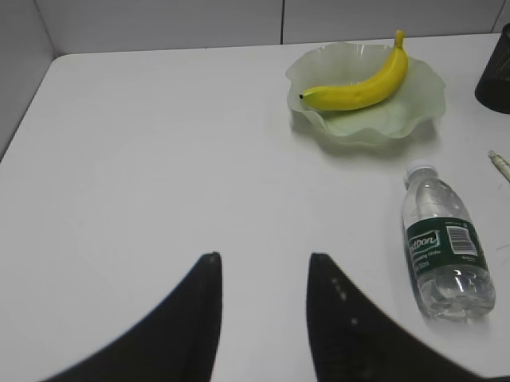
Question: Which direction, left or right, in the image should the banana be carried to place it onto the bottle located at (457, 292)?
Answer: right

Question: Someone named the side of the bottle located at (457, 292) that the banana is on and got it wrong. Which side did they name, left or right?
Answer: right

